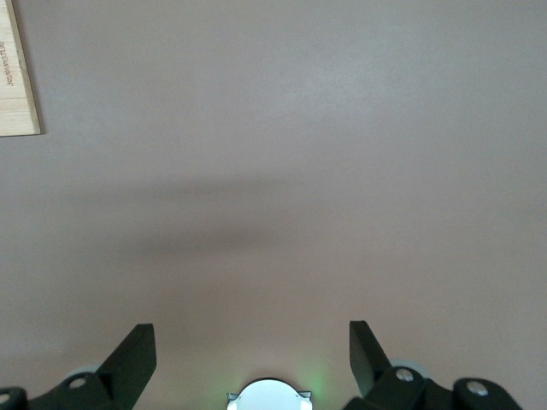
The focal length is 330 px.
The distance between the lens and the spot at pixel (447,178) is 614 mm.
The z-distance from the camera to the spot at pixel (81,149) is 618 mm.
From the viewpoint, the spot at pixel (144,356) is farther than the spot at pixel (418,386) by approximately 39 mm.
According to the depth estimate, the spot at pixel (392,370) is 108 mm from the camera.
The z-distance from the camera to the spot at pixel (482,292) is 666 mm.
